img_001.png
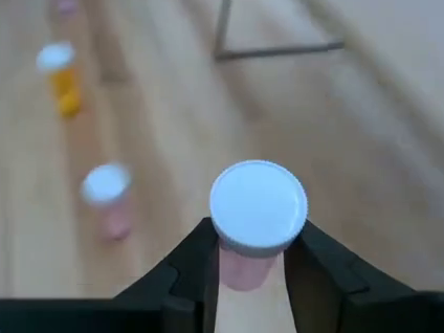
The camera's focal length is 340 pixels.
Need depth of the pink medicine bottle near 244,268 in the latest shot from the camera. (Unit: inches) 3.9 inches
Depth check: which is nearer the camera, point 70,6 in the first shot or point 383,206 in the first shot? Point 383,206 in the first shot
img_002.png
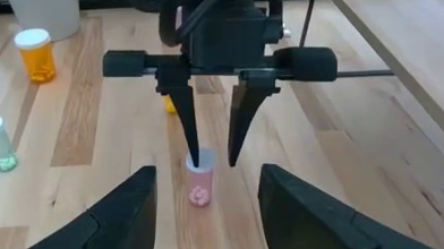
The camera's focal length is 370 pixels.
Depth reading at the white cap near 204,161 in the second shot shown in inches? 13.0 inches
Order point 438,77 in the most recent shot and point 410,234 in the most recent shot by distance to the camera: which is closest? Point 438,77 in the most recent shot
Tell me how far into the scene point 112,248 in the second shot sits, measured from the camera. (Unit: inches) 2.3 inches
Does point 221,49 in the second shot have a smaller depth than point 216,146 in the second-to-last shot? Yes
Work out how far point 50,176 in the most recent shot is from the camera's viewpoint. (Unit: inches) 14.8 inches
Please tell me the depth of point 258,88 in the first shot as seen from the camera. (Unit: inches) 15.6 inches
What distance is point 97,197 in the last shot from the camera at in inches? 14.2 inches
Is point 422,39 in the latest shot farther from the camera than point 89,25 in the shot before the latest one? No
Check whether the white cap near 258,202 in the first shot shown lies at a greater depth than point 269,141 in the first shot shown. No
